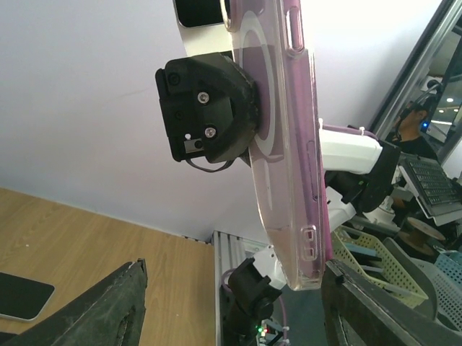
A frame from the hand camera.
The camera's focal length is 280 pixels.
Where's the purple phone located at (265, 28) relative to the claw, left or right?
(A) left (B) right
(B) right
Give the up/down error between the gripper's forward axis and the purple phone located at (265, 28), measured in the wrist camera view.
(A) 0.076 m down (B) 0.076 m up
(B) 0.076 m up
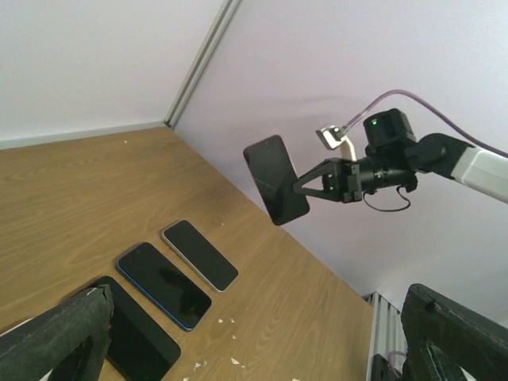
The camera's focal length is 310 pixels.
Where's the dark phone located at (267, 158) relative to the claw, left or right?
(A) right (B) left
(A) right
